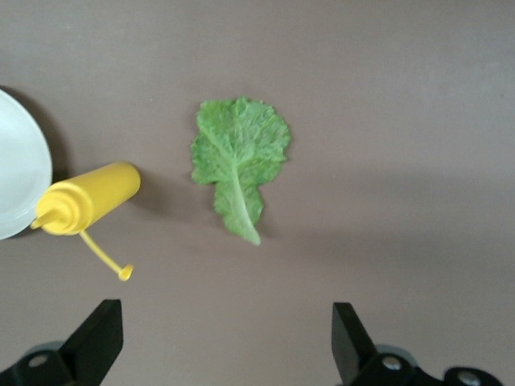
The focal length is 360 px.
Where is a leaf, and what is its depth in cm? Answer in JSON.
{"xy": [239, 145], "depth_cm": 42.1}
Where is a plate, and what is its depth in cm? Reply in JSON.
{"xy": [3, 160], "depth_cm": 44.3}
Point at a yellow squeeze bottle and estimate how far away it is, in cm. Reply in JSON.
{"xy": [72, 203], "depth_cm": 30.2}
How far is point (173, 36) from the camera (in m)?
0.415
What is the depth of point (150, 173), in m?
0.449
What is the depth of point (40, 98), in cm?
43.3
